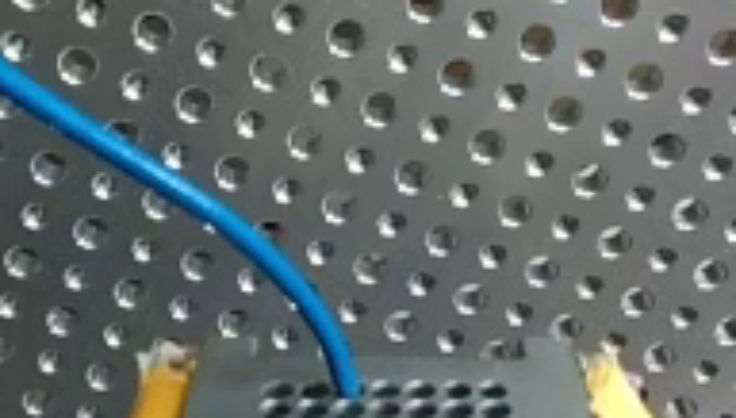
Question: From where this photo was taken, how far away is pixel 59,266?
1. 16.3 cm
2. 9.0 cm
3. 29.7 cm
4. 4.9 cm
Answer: 3

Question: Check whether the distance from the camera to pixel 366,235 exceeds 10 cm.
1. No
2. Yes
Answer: 2

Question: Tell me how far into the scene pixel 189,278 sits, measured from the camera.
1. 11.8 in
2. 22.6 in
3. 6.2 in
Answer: 1

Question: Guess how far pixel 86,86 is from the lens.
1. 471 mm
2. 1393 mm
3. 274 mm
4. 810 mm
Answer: 3

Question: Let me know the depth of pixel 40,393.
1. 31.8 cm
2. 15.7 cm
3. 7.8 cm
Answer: 1

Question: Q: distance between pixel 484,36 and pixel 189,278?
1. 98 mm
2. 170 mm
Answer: 1

